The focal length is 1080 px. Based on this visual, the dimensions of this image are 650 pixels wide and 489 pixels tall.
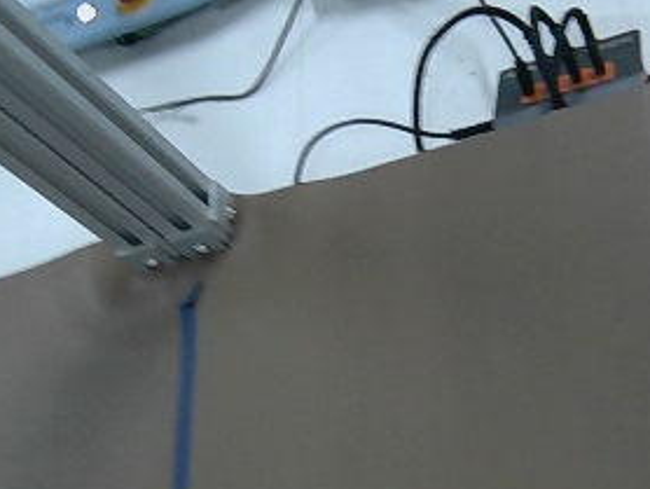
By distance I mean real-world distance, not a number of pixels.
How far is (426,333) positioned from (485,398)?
0.049 meters

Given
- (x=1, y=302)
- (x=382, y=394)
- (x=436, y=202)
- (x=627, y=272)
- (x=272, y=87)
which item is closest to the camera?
(x=627, y=272)

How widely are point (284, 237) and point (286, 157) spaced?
0.620 ft

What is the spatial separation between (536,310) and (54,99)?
0.239m

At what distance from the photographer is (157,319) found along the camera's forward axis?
615mm

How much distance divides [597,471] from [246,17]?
1.725 ft

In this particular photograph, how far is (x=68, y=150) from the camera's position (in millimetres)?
538

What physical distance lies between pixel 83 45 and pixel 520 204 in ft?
1.606

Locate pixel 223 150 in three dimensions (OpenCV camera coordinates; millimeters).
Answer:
(-73, -67, 811)

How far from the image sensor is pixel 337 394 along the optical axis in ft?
1.750

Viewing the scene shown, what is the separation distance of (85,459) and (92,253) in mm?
130

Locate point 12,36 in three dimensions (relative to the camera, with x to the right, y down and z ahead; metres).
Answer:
(-0.132, -0.088, 0.487)

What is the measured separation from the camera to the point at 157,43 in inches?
35.55

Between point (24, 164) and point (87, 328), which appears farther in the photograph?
point (87, 328)

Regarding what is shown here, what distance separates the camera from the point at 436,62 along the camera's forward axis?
0.749 meters

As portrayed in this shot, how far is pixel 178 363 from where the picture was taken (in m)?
0.592

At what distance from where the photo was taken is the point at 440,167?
0.568 m

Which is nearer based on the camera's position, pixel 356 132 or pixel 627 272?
pixel 627 272

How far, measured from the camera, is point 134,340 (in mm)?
617

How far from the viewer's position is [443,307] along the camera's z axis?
52.7 cm

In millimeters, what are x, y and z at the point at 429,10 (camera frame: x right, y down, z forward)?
(74, -163, 774)

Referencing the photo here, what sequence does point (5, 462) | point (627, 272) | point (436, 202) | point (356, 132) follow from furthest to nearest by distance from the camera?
point (356, 132) → point (5, 462) → point (436, 202) → point (627, 272)

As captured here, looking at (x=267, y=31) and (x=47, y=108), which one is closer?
(x=47, y=108)
